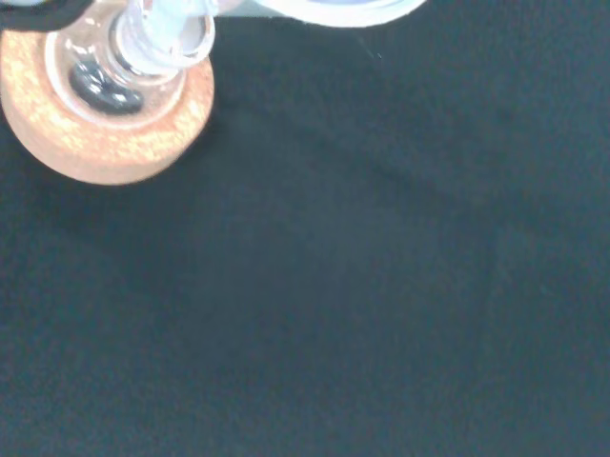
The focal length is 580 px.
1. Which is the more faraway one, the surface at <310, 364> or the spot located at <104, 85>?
surface at <310, 364>
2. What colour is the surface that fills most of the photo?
Dark bluish black
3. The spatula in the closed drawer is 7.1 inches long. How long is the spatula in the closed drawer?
The spatula in the closed drawer is 7.1 inches long.
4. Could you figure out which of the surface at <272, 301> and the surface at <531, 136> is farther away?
surface at <531, 136>
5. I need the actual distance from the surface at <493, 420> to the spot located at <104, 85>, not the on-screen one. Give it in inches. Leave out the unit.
9.9
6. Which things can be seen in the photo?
Cork ring, clear glass vessel, dark cloth-like surface, part of a white rim
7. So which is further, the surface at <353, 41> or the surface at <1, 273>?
surface at <353, 41>
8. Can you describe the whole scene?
A dark, cloth-like surface fills most of the view and is largely empty. In the upper left, a clear glass vessel rests in a round cork ring. Part of a curved white rim and a dark object are cut off by the top edge.
